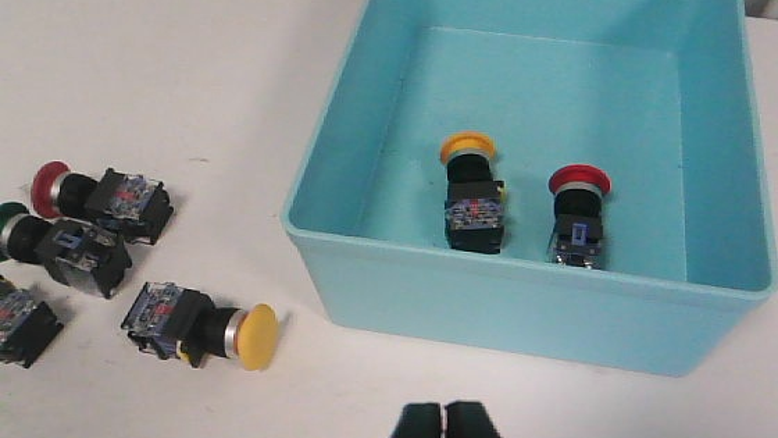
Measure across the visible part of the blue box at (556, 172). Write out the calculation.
Actual span ≈ 23.8 cm
Opposite edges: (300, 172), (762, 172)
Span in pixels = 762 - 300 = 462 px
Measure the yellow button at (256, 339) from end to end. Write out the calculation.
Actual span ≈ 3.7 cm
Opposite edges: (256, 306), (256, 369)
Span in pixels = 369 - 306 = 63 px
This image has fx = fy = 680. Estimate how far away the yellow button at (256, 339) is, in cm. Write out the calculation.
Depth = focal length · actual span / span in pixels = 680 · 3.7 / 63 = 39.9 cm
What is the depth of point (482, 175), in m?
0.444
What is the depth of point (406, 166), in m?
0.489
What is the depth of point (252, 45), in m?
0.561
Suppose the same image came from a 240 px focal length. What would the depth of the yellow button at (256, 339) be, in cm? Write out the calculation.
Depth = focal length · actual span / span in pixels = 240 · 3.7 / 63 = 14.1 cm
